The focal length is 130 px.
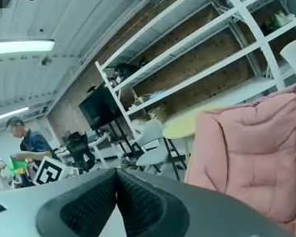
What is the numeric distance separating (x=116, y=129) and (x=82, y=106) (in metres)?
0.94

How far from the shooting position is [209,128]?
2.076 feet

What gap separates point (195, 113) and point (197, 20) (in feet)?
4.73

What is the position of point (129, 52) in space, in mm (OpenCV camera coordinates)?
(-259, -1017, 1780)

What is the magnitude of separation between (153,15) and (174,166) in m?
2.25

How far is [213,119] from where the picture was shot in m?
0.65

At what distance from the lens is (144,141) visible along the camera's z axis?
67.10 inches

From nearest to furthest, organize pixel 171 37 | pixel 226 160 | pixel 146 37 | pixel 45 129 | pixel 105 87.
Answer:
pixel 226 160 → pixel 146 37 → pixel 171 37 → pixel 105 87 → pixel 45 129

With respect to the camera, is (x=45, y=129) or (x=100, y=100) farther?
(x=45, y=129)

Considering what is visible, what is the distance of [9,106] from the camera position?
2.25m

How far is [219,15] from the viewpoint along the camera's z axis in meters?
1.42

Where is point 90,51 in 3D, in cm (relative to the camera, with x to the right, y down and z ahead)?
(-123.3, -150.7, 235.0)

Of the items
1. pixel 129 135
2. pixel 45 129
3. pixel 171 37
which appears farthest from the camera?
pixel 45 129

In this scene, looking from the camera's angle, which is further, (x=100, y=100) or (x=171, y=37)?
(x=100, y=100)

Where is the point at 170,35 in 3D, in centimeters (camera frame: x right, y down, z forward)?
(41.0, -129.2, 177.8)

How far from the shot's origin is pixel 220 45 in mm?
1595

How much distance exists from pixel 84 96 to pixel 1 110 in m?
2.57

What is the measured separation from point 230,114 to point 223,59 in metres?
1.54

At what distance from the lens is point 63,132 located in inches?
165.58

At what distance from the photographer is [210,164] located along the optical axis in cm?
56.8

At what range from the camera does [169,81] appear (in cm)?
207.2

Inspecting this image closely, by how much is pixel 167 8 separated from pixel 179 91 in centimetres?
123.0
